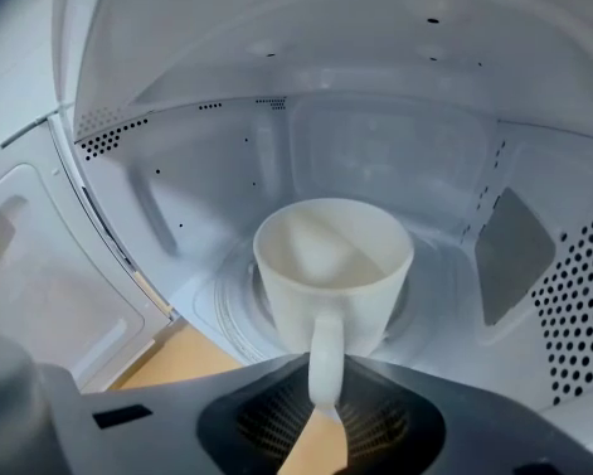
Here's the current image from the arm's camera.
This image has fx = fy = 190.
The white cup at (334, 263) sits 14.0 centimetres from the camera.
In this photo, of point (283, 393) and point (195, 285), the more distant one is point (195, 285).
Of point (234, 289) and point (319, 173), the one with the larger depth is point (319, 173).
The distance from the camera to point (233, 106) comes out to 20.9 centimetres.
